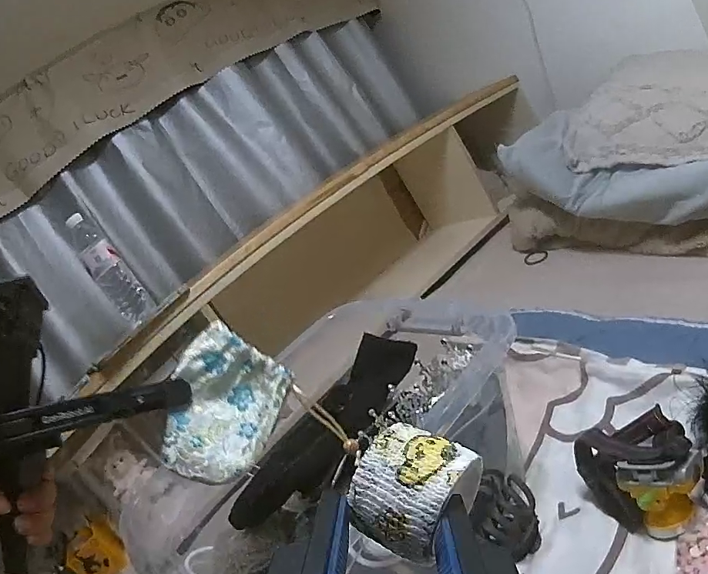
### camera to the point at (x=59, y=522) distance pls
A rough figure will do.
0.72 metres.

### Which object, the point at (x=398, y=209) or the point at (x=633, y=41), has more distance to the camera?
The point at (x=398, y=209).

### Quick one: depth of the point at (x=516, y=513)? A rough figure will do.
0.38 metres.

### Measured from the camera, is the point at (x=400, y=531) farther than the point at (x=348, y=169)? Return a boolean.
False

